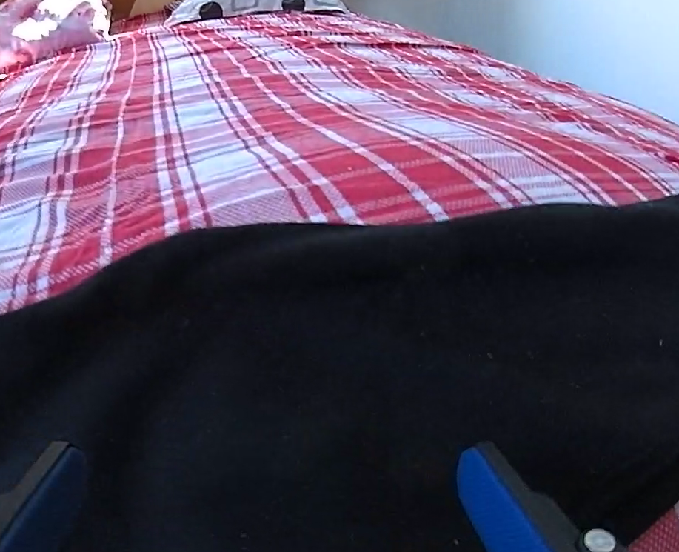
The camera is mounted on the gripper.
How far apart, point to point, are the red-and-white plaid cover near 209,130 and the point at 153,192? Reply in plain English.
12.6 centimetres

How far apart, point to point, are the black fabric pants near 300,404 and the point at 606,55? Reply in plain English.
181.4 centimetres

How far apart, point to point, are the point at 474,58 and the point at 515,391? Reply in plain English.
84.8 centimetres

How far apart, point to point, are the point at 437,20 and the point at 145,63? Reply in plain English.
174.0 centimetres

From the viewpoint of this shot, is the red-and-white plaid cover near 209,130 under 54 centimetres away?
Yes

